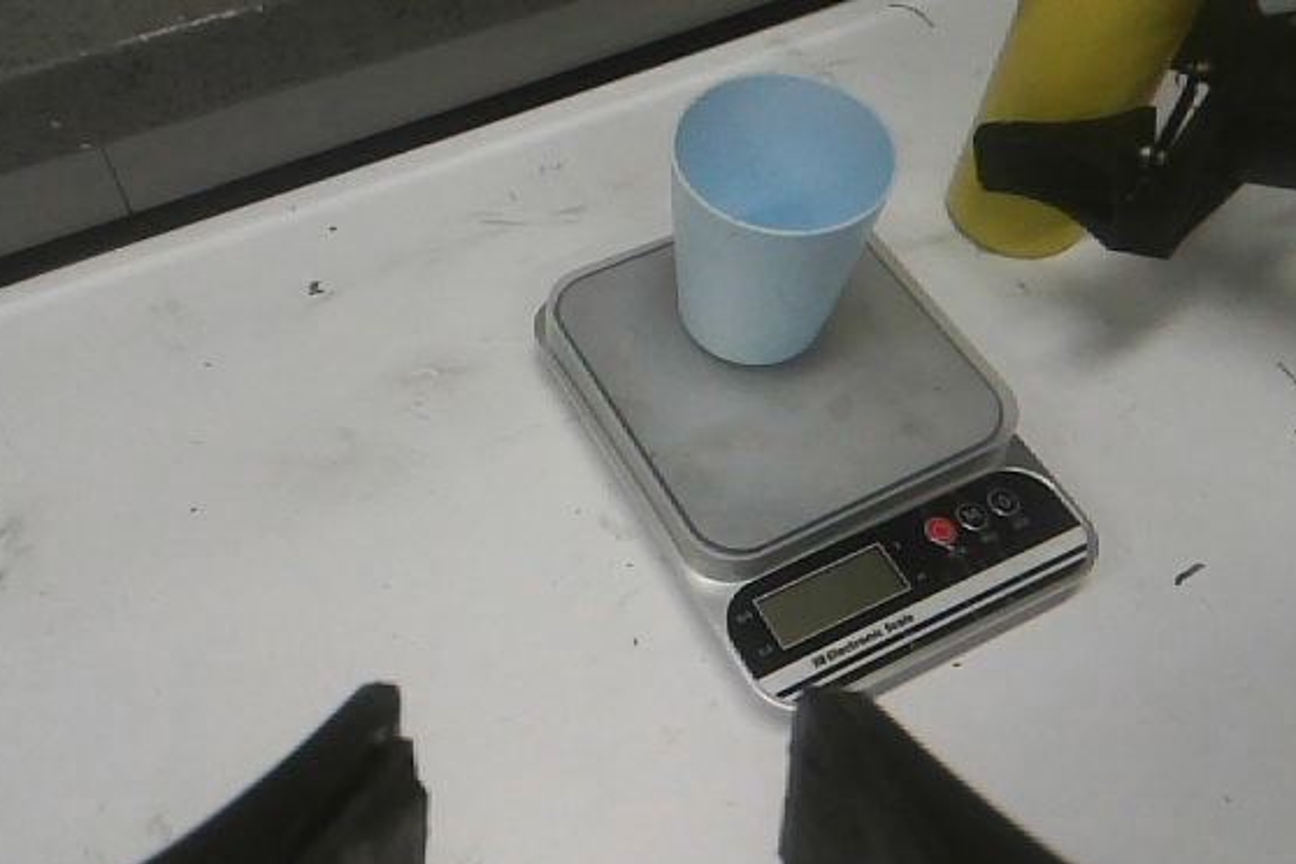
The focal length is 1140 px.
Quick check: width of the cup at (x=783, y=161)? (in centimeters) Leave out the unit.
6.6

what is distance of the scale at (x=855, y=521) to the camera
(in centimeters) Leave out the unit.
41.0

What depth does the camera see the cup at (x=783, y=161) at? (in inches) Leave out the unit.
16.3

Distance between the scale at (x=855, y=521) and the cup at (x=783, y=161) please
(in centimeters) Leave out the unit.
13.3

